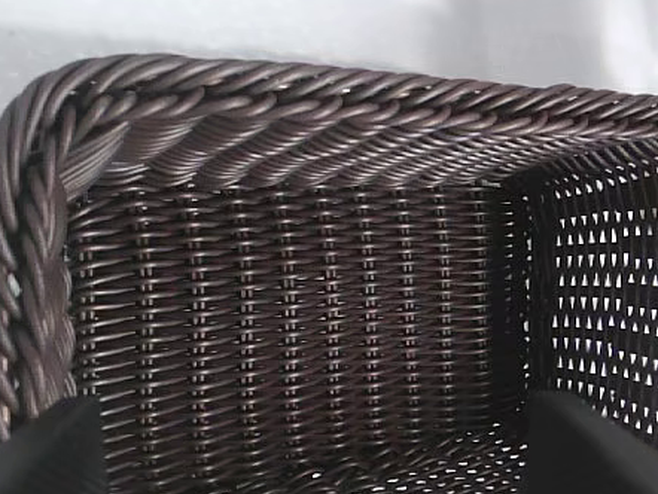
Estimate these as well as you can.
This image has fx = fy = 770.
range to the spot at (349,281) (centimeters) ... 32.0
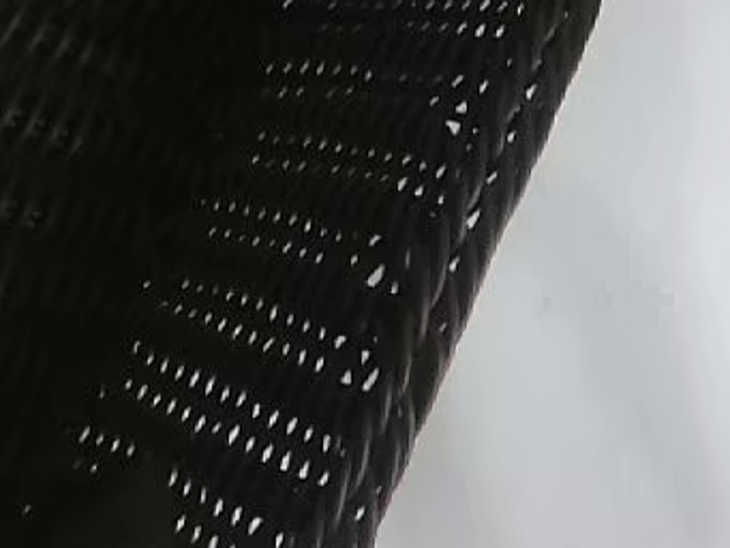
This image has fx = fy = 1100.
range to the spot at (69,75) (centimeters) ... 28.7
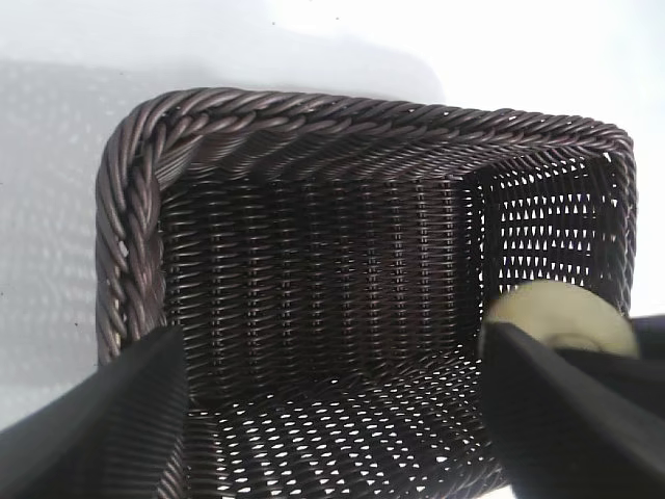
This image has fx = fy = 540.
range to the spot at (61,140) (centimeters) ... 24.8
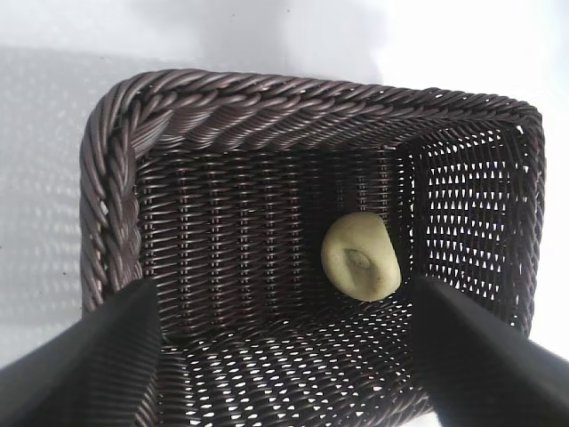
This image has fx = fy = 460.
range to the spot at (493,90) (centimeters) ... 42.6
